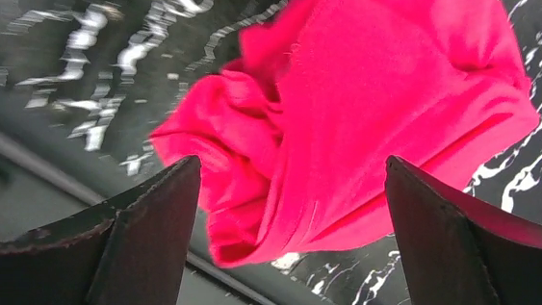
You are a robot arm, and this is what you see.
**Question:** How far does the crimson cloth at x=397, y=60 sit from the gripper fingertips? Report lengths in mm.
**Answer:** approx. 129 mm

